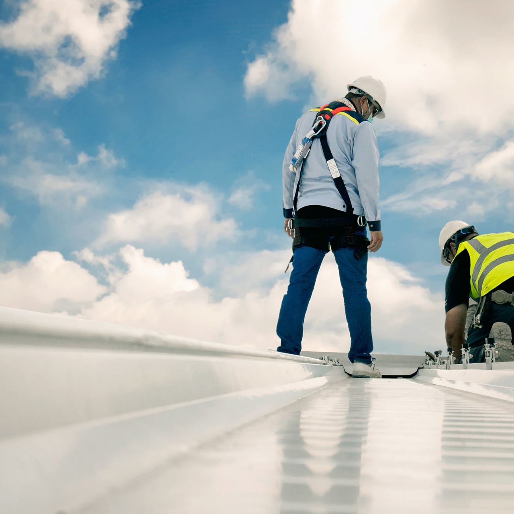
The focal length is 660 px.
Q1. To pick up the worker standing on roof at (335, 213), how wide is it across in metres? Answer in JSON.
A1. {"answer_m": 0.55}

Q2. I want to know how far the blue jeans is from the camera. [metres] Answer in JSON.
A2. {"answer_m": 3.75}

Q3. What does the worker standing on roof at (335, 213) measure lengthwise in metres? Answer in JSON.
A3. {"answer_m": 1.67}

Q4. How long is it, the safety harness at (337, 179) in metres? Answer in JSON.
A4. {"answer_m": 0.81}

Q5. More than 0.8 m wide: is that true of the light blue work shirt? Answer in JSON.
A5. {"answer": false}

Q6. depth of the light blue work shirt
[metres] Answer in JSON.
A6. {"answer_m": 3.84}

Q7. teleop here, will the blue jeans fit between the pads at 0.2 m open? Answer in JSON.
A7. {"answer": false}

